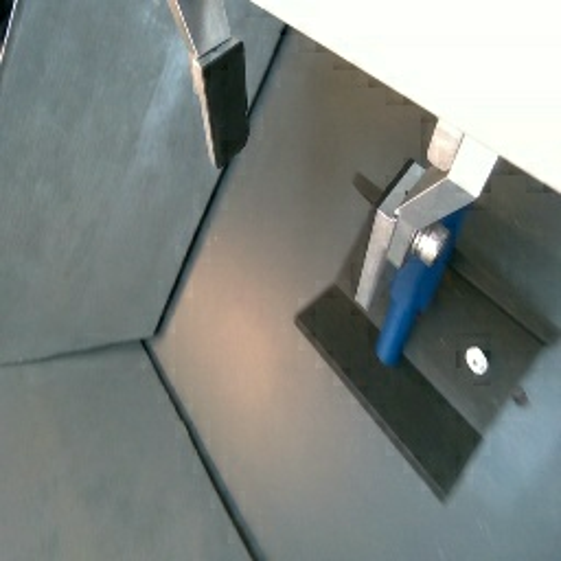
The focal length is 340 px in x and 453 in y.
(1) How far into the scene is the point at (522, 520), counting from the camera?
Solution: 7.5 inches or so.
(2) Estimate the distance that separates the point at (529, 283) and the point at (522, 520).
Solution: roughly 3.9 inches
(3) how far behind the point at (426, 406), depth-wise, is the point at (106, 233)?
Solution: About 5.4 inches.
